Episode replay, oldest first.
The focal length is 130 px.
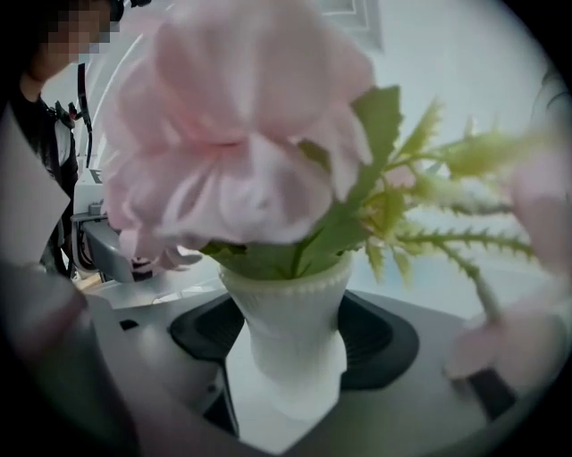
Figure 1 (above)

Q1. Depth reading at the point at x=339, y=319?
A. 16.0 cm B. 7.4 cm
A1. B

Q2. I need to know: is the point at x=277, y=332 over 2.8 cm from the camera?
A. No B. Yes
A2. B

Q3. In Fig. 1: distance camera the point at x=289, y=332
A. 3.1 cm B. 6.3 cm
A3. B

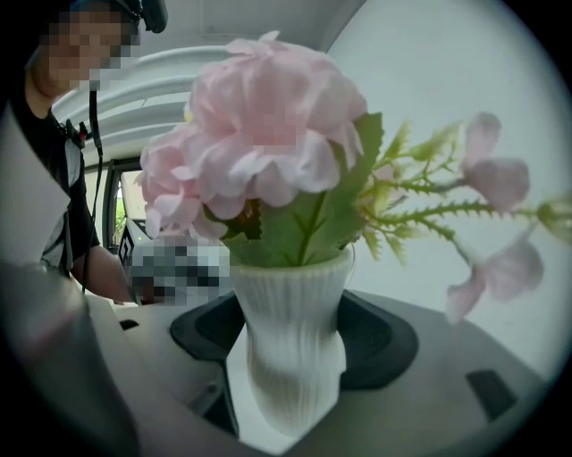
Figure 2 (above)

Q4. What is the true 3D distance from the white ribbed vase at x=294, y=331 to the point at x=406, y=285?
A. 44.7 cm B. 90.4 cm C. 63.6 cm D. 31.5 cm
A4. A

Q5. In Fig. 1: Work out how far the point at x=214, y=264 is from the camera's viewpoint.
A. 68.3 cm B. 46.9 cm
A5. B

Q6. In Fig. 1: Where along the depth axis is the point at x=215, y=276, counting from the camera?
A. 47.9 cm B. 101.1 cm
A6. A

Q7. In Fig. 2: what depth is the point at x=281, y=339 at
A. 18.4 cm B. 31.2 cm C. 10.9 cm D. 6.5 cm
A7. D

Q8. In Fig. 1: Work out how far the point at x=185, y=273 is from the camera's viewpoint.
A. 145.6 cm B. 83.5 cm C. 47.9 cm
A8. C

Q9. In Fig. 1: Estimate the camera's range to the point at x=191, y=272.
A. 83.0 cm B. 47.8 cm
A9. B

